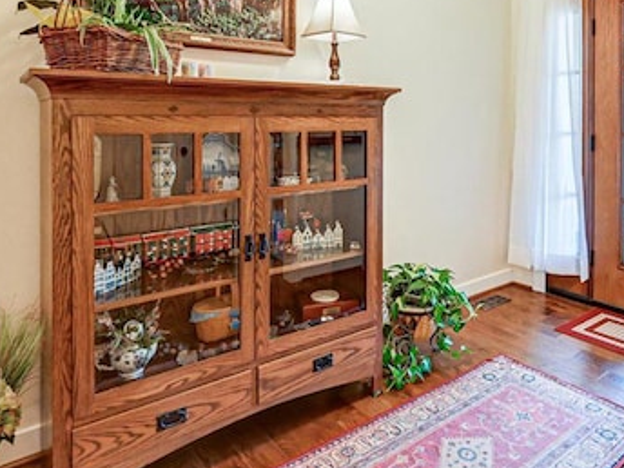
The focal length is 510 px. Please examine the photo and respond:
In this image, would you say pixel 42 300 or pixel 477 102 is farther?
pixel 477 102

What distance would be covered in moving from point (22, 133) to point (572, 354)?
2.69m

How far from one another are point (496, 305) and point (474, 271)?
29cm

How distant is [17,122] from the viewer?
6.37 feet

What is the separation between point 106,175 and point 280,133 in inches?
24.2

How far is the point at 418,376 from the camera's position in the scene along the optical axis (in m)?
2.44

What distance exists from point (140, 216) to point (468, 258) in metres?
2.34

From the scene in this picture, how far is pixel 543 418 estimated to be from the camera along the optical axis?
2.08 metres

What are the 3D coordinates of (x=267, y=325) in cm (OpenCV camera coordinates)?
(-15, 34, 200)

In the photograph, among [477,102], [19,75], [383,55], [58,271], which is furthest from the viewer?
[477,102]

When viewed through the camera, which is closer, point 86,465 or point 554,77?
point 86,465

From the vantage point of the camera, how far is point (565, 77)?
3071 millimetres

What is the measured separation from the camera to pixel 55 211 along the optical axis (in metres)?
1.60

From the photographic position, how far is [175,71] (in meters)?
1.71

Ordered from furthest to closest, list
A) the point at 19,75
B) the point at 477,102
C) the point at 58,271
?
the point at 477,102
the point at 19,75
the point at 58,271

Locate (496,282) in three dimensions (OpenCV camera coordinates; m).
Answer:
(1.36, 0.35, 3.61)

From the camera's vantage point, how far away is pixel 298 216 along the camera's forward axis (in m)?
2.11

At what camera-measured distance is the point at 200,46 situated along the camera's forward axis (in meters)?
2.20

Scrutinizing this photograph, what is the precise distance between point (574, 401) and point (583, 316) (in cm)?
108

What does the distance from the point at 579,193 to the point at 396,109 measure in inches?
54.0

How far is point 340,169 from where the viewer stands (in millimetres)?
2128

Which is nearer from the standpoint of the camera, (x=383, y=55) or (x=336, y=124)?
(x=336, y=124)

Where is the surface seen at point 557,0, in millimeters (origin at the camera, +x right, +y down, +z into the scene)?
(1617, -1535, 3023)
